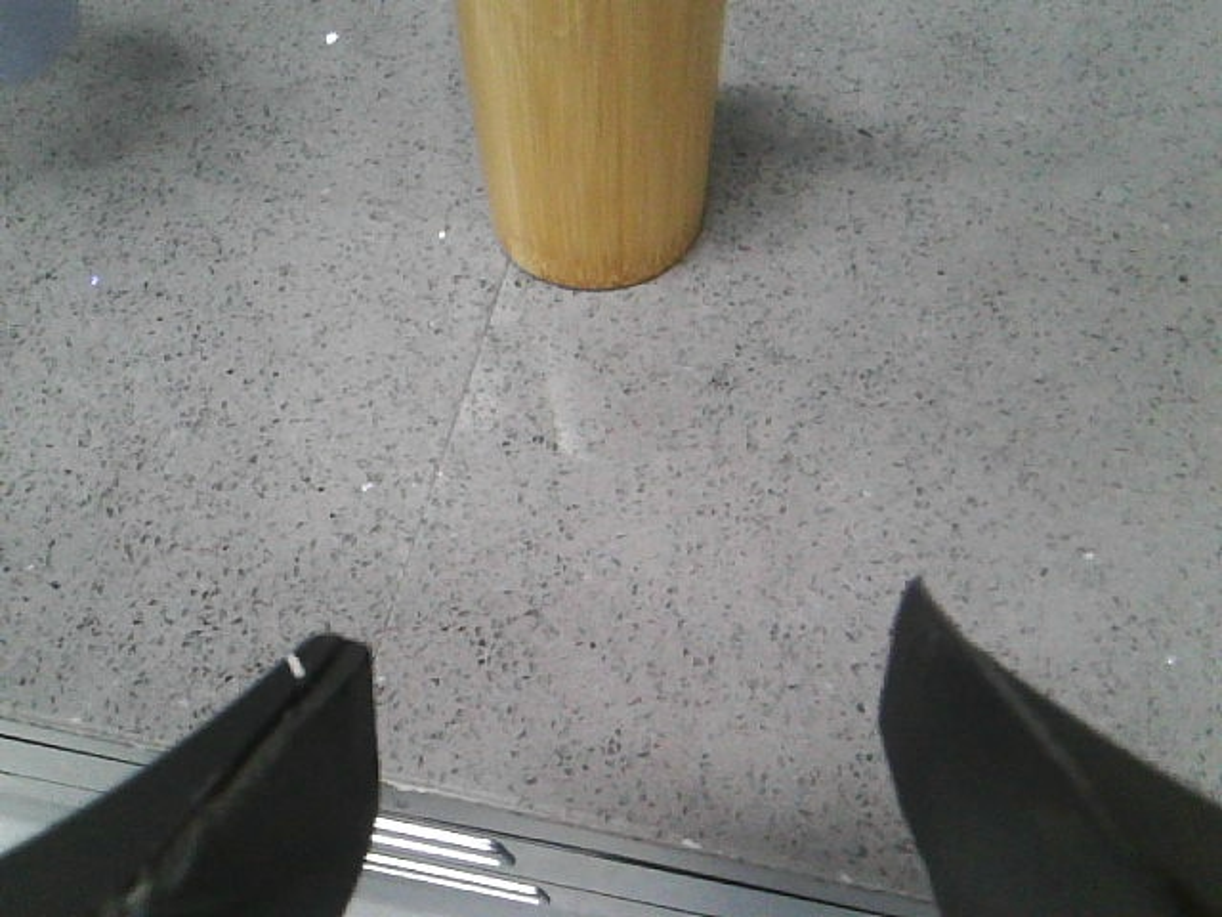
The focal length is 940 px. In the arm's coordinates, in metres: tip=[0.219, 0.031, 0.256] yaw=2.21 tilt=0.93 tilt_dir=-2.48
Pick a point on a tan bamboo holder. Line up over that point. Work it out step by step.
Tan bamboo holder: pixel (592, 90)
Going straight down, the gripper lands at: (653, 877)
Offset right in the image: about -0.007 m
Offset up in the image: about 0.188 m
Image right, in the arm's axes = (cos(yaw), sin(yaw)) = (cos(2.21), sin(2.21)) = (-0.597, 0.803)
Image up, in the arm's axes = (-sin(yaw), cos(yaw)) = (-0.803, -0.597)
Move = offset right * image right + offset up * image up = -0.007 * (-0.597, 0.803) + 0.188 * (-0.803, -0.597) = (-0.147, -0.118) m
Goal = tip + move = (0.219, 0.031) + (-0.147, -0.118) = (0.072, -0.087) m
Length of the move = sqrt((-0.147)^2 + (-0.118)^2) = 0.189 m
Lined up already (within 0.02 m)? 0.189 >= 0.02, so no
